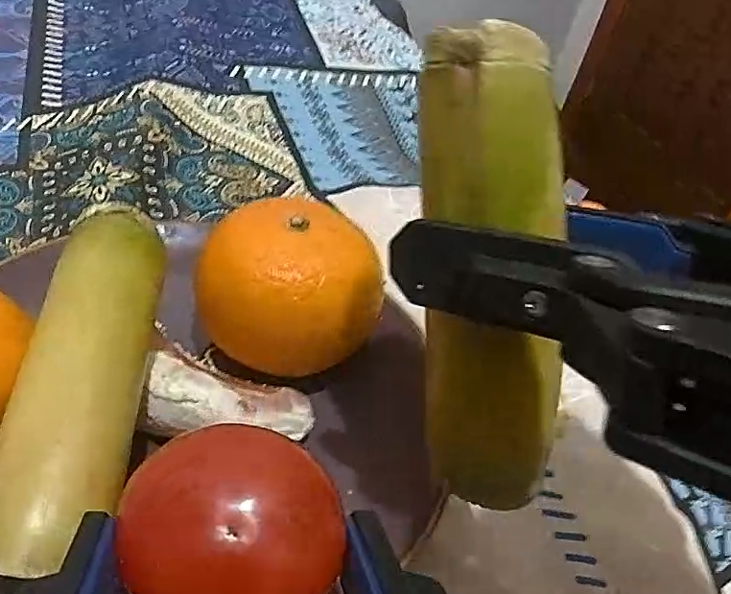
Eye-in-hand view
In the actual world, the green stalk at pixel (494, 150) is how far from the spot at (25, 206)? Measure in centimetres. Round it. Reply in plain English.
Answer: 24 centimetres or so.
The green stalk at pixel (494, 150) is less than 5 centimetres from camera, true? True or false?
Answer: false
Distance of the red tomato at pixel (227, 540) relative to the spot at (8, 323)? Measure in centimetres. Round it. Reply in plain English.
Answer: Straight line: 10 centimetres.
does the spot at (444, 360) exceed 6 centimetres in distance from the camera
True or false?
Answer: true
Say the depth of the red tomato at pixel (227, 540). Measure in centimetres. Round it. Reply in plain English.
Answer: Estimated at 9 centimetres.
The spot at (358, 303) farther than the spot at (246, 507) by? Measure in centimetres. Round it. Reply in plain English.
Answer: 10 centimetres more distance.
